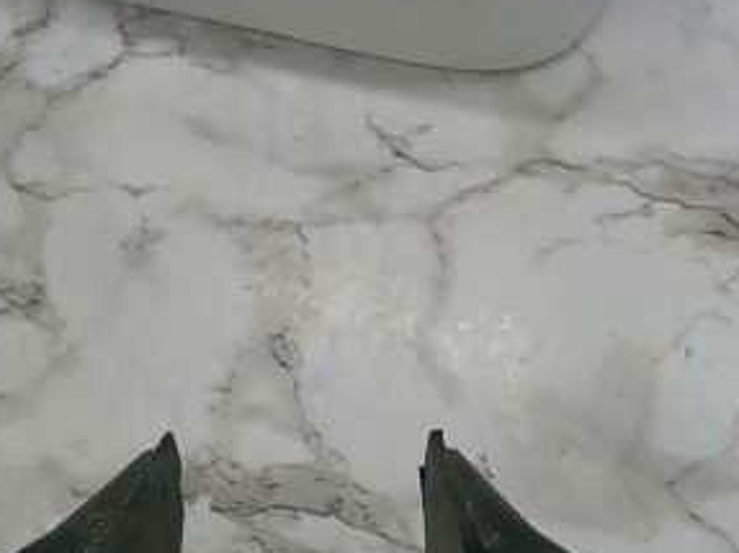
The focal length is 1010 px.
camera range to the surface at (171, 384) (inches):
12.1
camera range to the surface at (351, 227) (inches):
12.0
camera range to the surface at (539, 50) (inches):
11.5
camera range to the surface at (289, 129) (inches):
12.6
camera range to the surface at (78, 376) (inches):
12.5
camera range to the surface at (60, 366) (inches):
12.6
